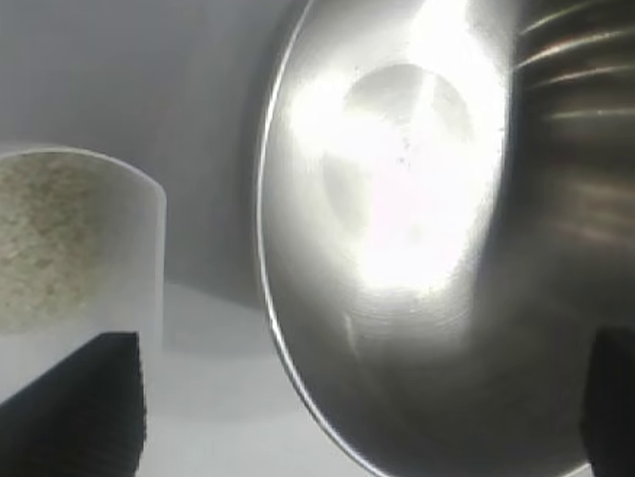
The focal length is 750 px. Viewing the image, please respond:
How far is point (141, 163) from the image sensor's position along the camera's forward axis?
283 mm

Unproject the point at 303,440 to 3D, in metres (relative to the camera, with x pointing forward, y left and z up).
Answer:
(0.342, 0.006, -0.090)

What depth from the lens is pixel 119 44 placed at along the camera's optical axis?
0.890 feet

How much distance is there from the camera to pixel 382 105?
314 mm

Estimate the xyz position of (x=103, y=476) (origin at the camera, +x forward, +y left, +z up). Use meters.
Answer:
(0.111, 0.030, -0.033)

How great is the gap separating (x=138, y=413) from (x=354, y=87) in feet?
0.69

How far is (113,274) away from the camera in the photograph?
0.29 meters

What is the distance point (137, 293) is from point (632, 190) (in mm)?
204

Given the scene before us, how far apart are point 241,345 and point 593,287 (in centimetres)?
15.0

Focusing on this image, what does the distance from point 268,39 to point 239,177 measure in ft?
0.18

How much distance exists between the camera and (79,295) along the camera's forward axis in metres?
0.28

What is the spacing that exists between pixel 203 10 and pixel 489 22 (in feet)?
0.39

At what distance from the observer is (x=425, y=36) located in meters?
0.31

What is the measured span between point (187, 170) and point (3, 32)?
0.08 m

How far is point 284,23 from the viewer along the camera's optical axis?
29.8 cm

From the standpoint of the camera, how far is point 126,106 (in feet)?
0.91

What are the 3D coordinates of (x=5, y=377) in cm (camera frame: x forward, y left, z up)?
(27.4, 10.8, -4.8)

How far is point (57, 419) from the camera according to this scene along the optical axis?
9.6cm
